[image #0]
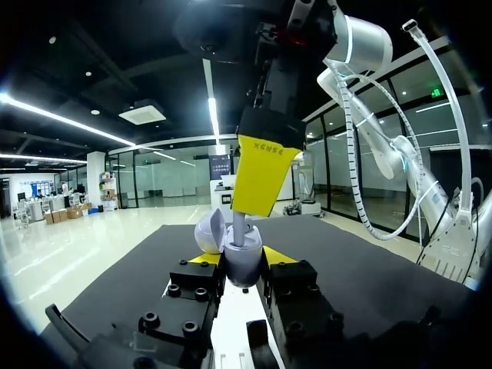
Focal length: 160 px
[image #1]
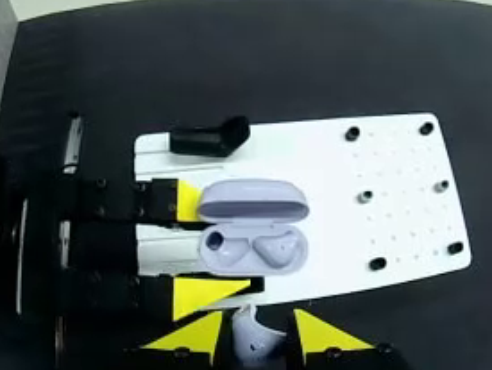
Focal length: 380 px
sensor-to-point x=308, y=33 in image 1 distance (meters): 0.4
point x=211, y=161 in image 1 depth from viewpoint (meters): 0.3
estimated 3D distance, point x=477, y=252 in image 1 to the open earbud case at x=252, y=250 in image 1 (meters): 0.3
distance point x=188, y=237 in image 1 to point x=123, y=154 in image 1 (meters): 0.1
